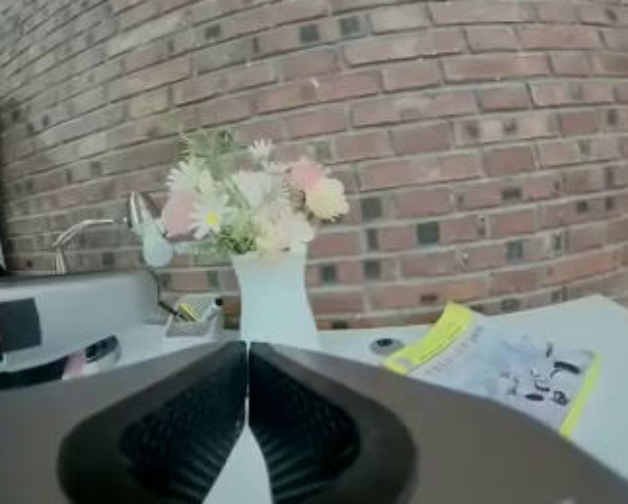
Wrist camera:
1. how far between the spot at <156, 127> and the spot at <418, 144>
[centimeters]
53.8 centimeters
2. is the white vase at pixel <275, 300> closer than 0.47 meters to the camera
yes
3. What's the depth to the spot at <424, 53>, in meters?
0.467 meters
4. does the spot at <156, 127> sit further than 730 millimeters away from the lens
no
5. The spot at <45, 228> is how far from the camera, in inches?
24.5 inches
